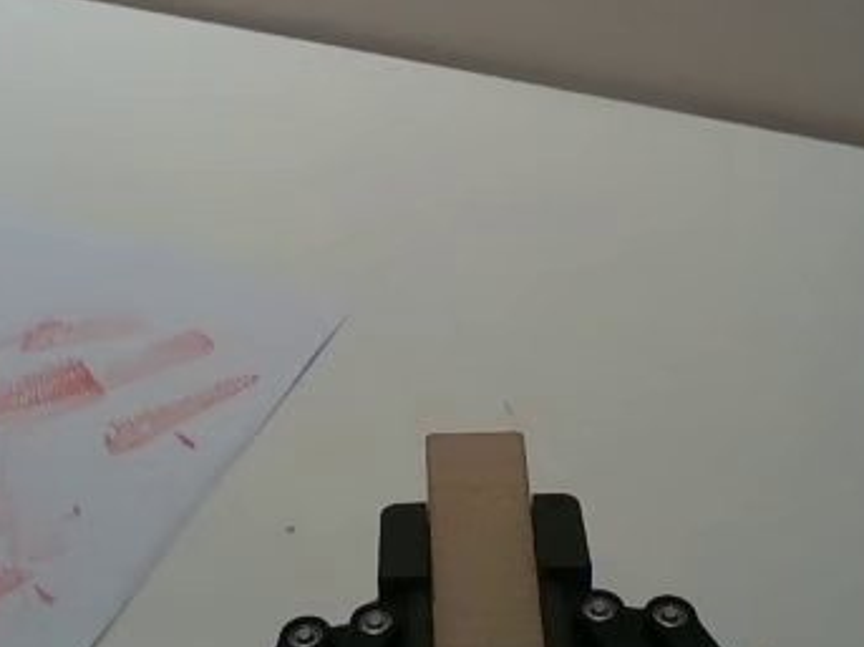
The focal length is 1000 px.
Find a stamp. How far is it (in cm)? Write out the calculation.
Pixel: (482, 607)
Opposite edges: (428, 585), (539, 582)
Size in the image = √((539 - 428)² + (585 - 582)²) = 111 px
True size ≈ 1.7 cm
Depth = focal length · true size / size in the image = 1000 · 1.7 / 111 = 15.3 cm
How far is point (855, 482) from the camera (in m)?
0.246
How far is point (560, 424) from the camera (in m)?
0.264
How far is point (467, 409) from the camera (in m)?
0.268
